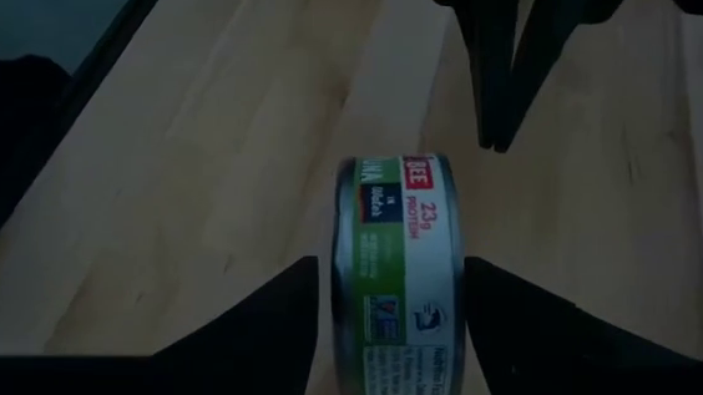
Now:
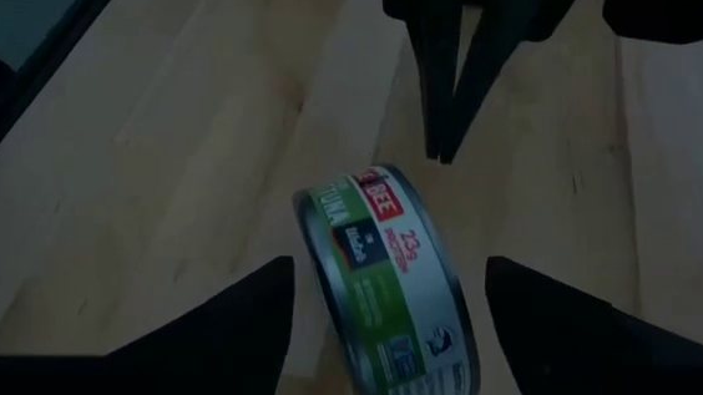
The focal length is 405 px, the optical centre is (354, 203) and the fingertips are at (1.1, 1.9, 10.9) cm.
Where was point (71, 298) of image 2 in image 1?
[127, 291]
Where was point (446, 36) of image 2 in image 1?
[500, 19]
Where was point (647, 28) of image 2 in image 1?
out of view
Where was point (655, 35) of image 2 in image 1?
out of view
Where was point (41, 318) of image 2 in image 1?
[101, 311]
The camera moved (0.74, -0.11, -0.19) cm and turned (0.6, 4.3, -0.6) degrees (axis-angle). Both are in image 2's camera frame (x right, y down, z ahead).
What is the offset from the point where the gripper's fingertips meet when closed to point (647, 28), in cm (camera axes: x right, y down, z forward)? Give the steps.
In image 1: out of view, so can't triangulate
Depth ≈ 16.1 cm
Right of the camera ≈ 11.8 cm
Down from the camera ≈ -7.1 cm
Offset = (right, down, depth) − fingertips = (11.8, -7.1, 16.1) − (1.1, 1.9, 10.9) = (10.7, -9.0, 5.2) cm
Between the fingers? no
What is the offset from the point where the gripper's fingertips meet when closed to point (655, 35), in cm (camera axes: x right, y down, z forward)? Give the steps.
In image 1: out of view, so can't triangulate
Depth ≈ 16.1 cm
Right of the camera ≈ 12.1 cm
Down from the camera ≈ -6.8 cm
Offset = (right, down, depth) − fingertips = (12.1, -6.8, 16.1) − (1.1, 1.9, 10.9) = (11.0, -8.7, 5.2) cm
Between the fingers? no
